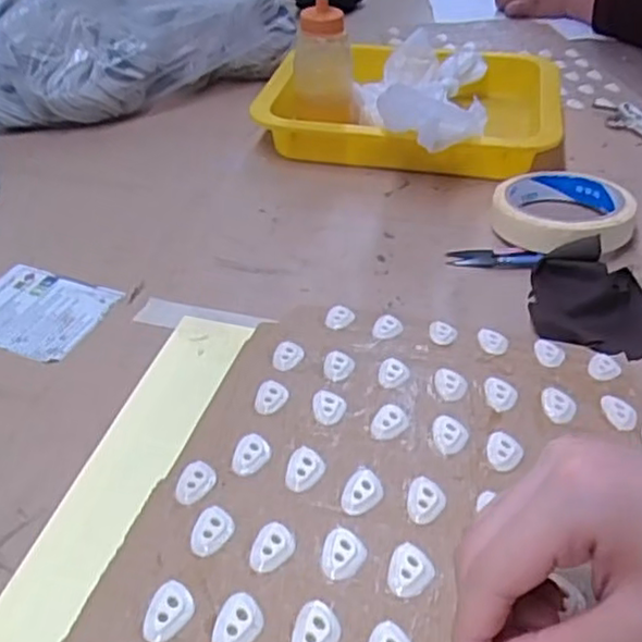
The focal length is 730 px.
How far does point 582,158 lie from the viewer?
1.976 ft

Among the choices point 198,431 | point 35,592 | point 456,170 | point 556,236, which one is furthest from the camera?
point 456,170

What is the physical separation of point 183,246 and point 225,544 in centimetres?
26.1

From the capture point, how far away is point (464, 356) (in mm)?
416

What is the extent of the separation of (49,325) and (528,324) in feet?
0.96

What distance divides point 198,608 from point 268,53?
22.50 inches

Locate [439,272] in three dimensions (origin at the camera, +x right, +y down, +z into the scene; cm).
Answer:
(7.9, -3.3, 48.7)

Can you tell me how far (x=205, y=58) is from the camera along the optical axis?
2.250 feet

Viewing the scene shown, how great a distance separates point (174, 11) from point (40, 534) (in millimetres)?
491

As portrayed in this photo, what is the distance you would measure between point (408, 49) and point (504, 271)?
284 mm

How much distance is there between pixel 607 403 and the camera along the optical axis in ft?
1.26

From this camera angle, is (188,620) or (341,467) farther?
(341,467)

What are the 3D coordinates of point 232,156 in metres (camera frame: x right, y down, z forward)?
(-0.076, -0.140, 0.616)

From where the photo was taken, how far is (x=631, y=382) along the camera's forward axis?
405 millimetres

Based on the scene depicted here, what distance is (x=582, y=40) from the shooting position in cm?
91.9

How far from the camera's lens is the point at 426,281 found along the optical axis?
1.574ft

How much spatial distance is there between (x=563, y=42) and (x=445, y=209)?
49.2 cm

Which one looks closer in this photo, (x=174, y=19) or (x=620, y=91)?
(x=174, y=19)

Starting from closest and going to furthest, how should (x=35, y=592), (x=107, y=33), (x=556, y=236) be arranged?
(x=35, y=592) → (x=556, y=236) → (x=107, y=33)

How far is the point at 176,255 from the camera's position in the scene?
1.660 ft

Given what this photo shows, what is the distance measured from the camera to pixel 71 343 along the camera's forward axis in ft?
1.43

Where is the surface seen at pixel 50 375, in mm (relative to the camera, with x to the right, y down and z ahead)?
(-155, 31, 417)

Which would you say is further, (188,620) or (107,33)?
(107,33)
